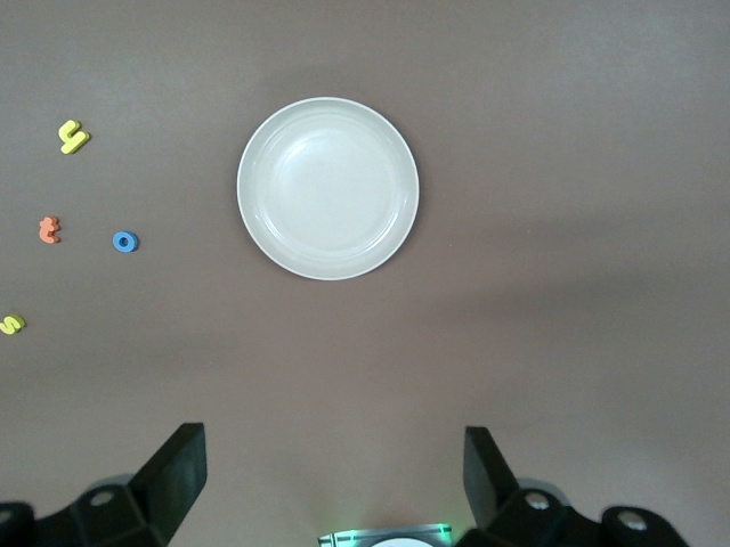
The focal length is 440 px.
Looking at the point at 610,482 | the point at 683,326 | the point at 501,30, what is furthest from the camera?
the point at 610,482

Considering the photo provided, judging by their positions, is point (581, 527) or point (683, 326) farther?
point (683, 326)

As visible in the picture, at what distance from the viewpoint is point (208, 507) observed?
2.071 ft

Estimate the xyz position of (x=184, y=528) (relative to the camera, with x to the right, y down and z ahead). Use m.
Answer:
(-0.270, 0.372, 0.642)

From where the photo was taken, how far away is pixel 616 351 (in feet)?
1.85

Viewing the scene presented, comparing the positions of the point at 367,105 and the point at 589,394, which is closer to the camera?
the point at 367,105

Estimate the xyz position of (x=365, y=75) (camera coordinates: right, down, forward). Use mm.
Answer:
(-3, -214, 471)

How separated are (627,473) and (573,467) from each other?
8.0cm

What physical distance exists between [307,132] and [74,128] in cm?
25.5

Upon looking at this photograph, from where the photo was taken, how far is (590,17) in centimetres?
45.7

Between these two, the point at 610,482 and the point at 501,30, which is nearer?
the point at 501,30

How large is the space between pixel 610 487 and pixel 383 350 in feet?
1.29

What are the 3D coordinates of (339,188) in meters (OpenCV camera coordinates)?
(-0.032, -0.098, 0.499)

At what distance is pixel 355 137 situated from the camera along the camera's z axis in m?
0.48

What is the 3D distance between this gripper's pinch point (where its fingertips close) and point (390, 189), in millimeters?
369

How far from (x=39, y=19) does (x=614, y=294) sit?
2.332ft

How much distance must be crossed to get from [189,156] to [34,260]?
233mm

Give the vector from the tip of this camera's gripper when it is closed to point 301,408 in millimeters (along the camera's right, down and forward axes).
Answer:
(-77, 117, 421)

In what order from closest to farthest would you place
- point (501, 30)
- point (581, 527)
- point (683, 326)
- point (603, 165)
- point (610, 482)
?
point (581, 527) → point (501, 30) → point (603, 165) → point (683, 326) → point (610, 482)

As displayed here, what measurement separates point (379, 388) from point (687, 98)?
48.9 cm

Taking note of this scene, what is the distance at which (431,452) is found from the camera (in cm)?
60.7

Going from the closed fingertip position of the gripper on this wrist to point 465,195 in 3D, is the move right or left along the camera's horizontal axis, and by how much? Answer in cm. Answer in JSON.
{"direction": "right", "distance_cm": 12.3}

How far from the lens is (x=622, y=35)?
462 millimetres

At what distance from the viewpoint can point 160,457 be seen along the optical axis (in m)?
0.12

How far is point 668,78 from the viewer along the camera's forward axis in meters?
0.47

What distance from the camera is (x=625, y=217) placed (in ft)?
1.69

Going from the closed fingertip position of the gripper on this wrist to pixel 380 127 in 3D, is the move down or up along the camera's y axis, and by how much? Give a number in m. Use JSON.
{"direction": "up", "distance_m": 0.217}
